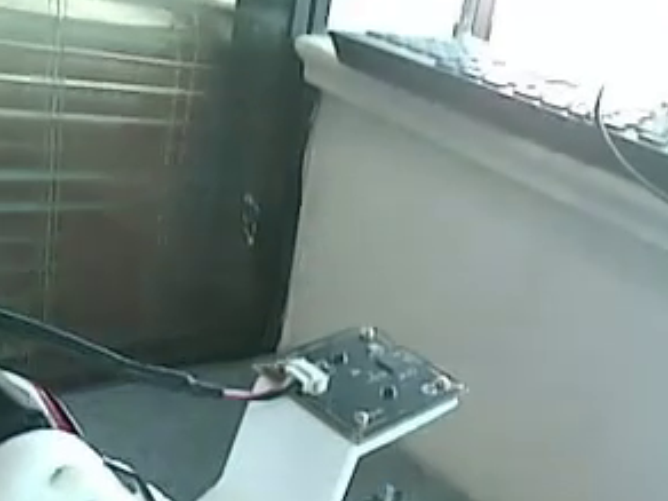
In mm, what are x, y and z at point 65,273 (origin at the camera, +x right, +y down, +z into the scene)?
(-192, 18, 792)

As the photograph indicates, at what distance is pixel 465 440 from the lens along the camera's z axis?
720 mm

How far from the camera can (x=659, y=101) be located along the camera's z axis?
624 millimetres

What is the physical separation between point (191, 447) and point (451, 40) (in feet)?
1.110

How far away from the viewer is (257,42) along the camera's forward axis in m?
0.805

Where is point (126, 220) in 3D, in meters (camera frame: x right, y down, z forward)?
(-0.151, -0.021, 0.803)

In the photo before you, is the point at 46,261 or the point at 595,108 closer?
the point at 595,108

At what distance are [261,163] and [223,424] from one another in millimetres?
210

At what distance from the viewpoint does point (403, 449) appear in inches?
30.27

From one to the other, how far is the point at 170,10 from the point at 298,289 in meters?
0.234

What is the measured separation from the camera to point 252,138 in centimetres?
82.9

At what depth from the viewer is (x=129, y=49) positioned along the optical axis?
2.492ft

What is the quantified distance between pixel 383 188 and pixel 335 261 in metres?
0.086

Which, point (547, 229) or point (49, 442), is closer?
point (49, 442)

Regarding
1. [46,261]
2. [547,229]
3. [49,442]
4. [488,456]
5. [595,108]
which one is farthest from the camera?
[46,261]

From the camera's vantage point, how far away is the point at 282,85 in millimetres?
826

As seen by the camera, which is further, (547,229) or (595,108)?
(547,229)

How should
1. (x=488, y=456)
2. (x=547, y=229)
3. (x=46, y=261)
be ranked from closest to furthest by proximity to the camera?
(x=547, y=229) → (x=488, y=456) → (x=46, y=261)

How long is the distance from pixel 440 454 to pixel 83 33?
0.378 m

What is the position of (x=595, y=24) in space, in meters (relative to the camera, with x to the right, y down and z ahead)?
(0.268, -0.233, 1.051)

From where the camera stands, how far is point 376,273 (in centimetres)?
77.7

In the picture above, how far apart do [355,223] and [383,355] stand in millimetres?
533

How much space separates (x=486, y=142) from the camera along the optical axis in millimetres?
635
